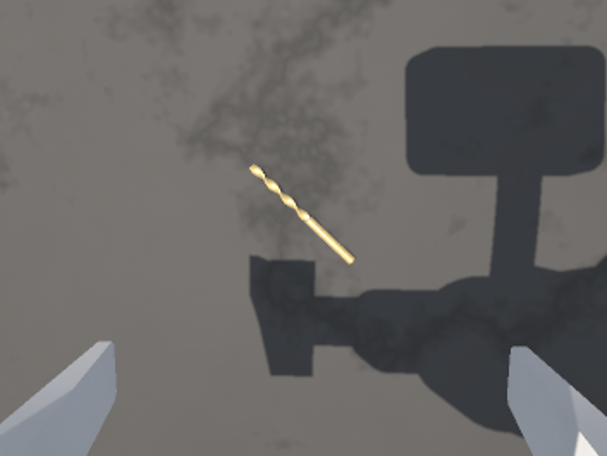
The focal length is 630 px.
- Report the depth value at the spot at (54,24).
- 10.5 inches
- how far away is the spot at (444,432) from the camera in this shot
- 11.6 inches
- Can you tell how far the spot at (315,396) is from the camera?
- 11.7 inches
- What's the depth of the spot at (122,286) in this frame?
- 11.5 inches
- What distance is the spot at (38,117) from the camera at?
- 10.9 inches
